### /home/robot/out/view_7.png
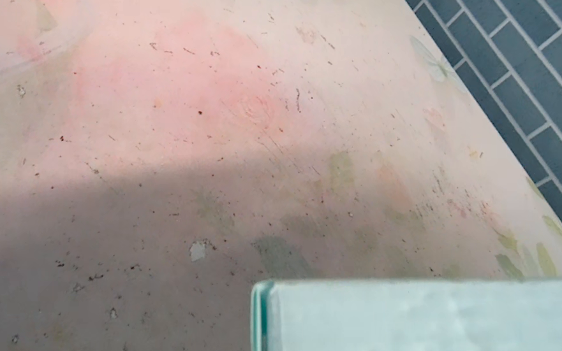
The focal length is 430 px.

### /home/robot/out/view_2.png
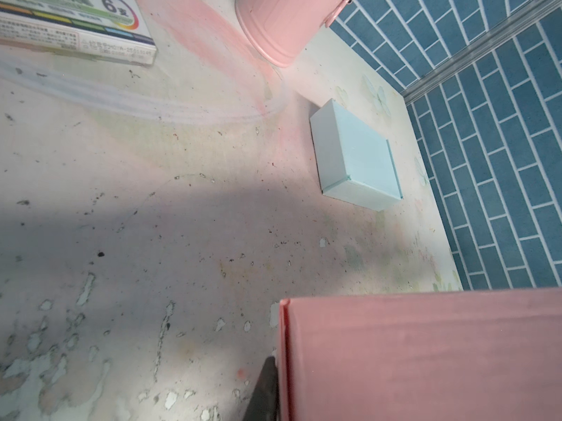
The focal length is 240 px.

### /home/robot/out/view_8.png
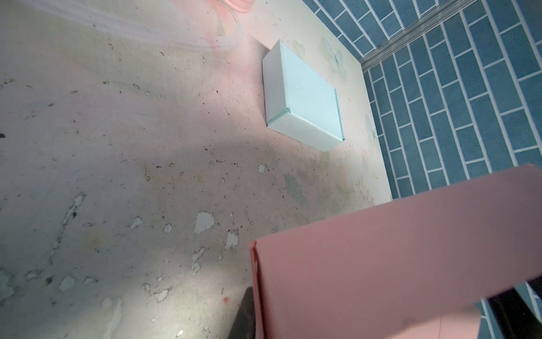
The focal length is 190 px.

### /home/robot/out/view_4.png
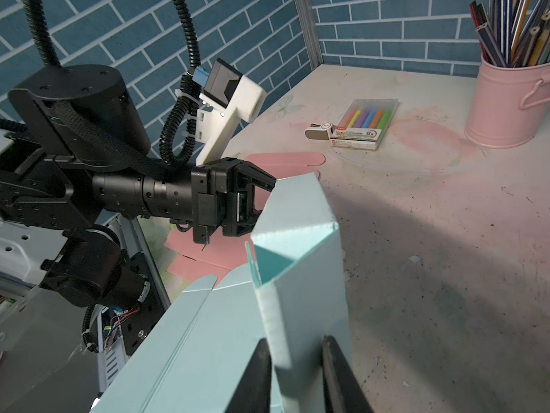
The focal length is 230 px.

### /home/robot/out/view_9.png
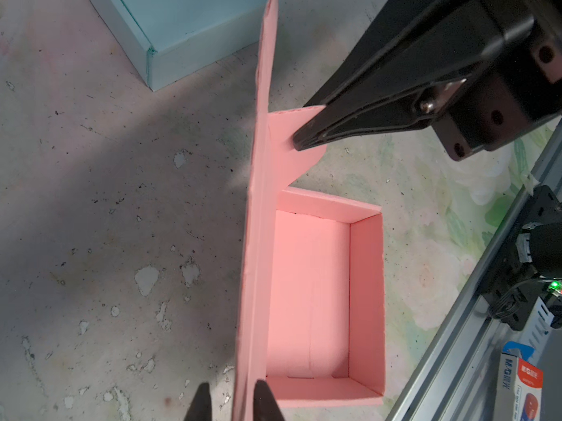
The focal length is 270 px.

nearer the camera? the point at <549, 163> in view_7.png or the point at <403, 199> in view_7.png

The point at <403, 199> in view_7.png

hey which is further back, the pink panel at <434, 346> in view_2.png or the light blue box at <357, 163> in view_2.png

The light blue box

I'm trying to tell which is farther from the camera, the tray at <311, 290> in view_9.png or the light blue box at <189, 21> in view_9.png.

The tray

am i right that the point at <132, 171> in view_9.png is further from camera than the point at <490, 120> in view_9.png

Yep

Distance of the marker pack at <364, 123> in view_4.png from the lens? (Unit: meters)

Approx. 0.48 m

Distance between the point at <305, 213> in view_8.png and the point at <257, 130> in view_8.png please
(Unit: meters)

Approx. 0.14 m

